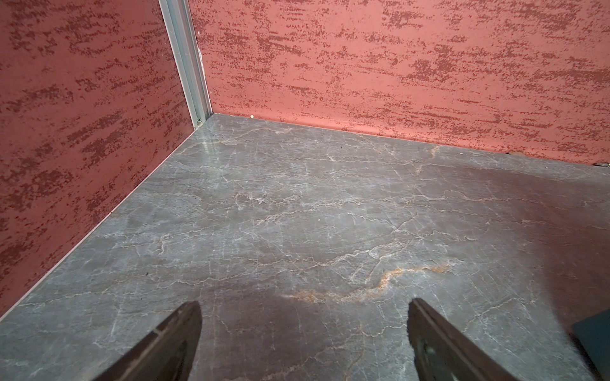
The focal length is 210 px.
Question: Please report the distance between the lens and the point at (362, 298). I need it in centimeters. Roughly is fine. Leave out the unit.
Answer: 20

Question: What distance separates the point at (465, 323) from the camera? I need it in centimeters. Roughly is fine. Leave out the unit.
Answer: 19

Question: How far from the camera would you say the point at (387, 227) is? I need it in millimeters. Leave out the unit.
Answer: 256

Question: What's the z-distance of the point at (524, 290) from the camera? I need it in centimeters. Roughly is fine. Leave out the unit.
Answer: 21

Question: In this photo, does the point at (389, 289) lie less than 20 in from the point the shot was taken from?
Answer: Yes

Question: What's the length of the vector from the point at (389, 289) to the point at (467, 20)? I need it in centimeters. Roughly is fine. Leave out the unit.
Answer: 38

